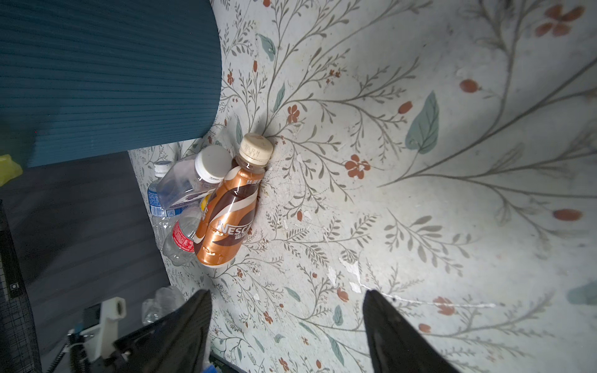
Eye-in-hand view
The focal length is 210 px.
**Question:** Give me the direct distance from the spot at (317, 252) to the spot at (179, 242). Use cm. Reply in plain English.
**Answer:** Straight-line distance, the spot at (317, 252) to the spot at (179, 242): 23.1 cm.

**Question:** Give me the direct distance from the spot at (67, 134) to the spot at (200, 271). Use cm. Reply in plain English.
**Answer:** Straight-line distance, the spot at (67, 134) to the spot at (200, 271): 34.7 cm.

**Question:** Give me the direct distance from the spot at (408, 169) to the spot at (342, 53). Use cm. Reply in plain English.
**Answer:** Straight-line distance, the spot at (408, 169) to the spot at (342, 53): 9.0 cm.

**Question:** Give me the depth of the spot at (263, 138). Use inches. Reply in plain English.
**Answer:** The estimated depth of the spot at (263, 138) from the camera is 8.5 in.

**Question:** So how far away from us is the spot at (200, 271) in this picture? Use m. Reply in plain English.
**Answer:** From the viewpoint of this photo, the spot at (200, 271) is 0.453 m away.

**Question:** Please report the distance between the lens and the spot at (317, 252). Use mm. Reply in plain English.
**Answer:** Measured from the camera, the spot at (317, 252) is 209 mm away.

